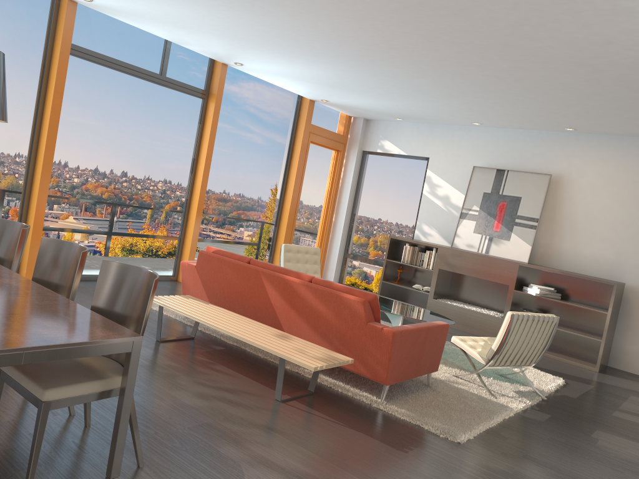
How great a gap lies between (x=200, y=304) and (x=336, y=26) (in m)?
2.90

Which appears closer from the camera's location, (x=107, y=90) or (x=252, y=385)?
(x=252, y=385)

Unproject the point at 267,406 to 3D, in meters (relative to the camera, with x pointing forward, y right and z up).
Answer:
(3.90, -0.37, -1.22)

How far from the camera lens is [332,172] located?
10229mm

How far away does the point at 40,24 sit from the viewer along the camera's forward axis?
5965 mm

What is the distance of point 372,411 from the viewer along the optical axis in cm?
420

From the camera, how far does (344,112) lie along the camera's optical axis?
9.92m

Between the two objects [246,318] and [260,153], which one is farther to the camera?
[260,153]

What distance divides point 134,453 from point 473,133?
7512 mm

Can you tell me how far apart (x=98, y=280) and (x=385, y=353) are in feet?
7.22

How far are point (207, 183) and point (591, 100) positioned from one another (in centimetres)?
500

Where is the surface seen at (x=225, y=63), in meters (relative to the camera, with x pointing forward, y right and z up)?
(7.70, -1.31, 2.39)

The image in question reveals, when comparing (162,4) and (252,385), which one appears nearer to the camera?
(252,385)

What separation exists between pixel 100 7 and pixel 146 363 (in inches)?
159

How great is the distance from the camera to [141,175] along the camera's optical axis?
7.25 metres

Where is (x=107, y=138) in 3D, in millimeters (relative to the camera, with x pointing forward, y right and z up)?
(6799, -2603, 1179)

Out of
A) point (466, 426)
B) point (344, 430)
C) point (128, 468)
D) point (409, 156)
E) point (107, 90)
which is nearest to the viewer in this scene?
point (128, 468)

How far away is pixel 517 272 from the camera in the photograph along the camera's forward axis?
7722 mm

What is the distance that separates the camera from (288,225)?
30.9ft

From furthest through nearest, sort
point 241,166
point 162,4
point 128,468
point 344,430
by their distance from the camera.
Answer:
point 241,166 → point 162,4 → point 344,430 → point 128,468

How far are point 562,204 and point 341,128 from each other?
13.4ft

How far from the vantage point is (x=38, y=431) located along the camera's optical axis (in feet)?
7.80

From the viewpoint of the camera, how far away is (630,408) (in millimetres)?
5605
